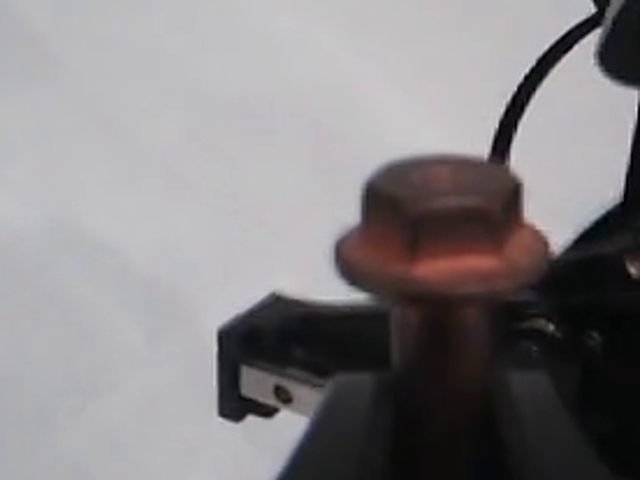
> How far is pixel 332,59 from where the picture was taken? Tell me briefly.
Around 751 millimeters.
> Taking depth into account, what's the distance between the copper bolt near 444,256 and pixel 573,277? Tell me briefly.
roughly 104 millimeters
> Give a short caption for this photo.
Flanged hex bolt held in a gripper
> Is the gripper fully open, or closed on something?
Closed on something
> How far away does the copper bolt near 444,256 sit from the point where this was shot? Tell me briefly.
It's roughly 108 millimeters from the lens.
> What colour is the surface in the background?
Light grey
